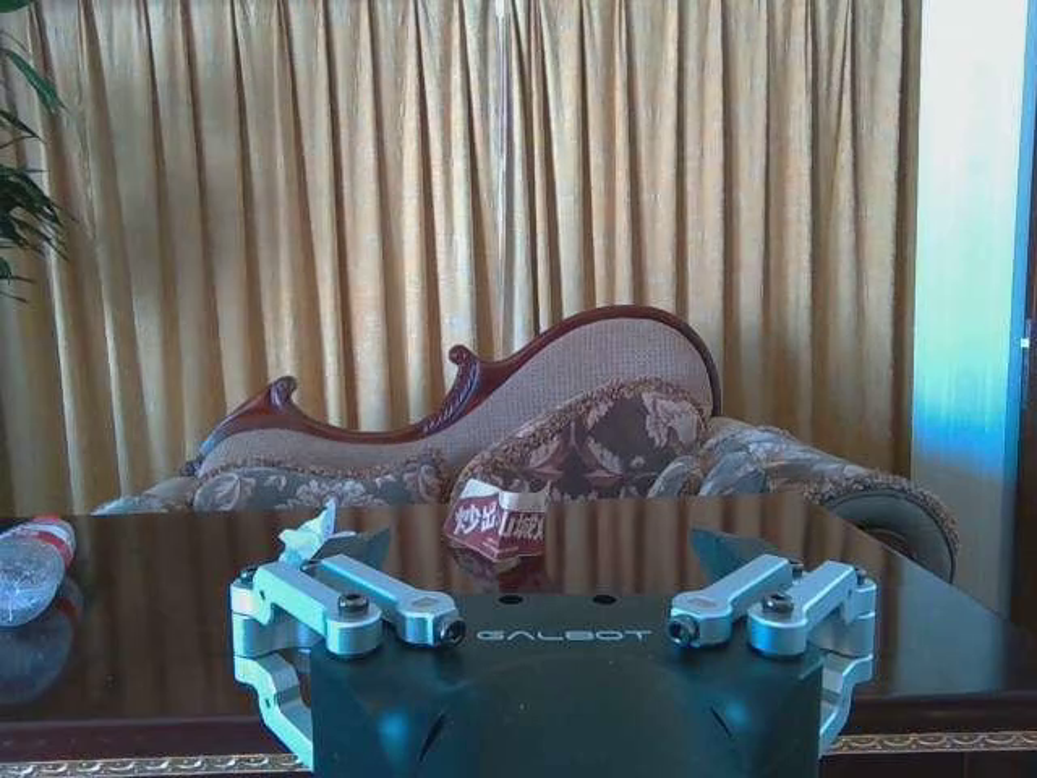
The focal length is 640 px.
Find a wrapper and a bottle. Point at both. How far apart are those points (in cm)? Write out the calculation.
Wrapper: at (496, 530), depth ≈ 62.6 cm
Bottle: at (26, 569), depth ≈ 51.8 cm
Offset in the image plane ≈ 38.6 cm
Depth offset = 62.6 − 51.8 = 10.8 cm
Total distance = √(offset in the image plane² + depth offset²) = √(38.6² + 10.8²) = 40.1 cm
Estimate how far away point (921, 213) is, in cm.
209.7
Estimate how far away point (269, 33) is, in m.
2.393
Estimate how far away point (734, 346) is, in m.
2.564
